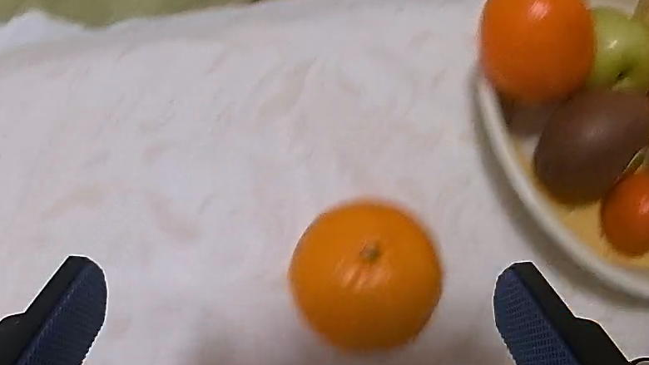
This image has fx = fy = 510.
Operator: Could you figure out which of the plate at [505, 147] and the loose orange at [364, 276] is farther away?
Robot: the plate
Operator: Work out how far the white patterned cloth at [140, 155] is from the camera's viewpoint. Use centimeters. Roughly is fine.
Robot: ~24cm
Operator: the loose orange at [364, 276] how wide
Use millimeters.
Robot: ~55mm
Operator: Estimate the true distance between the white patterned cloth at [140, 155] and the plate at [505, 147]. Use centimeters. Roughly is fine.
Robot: ~17cm
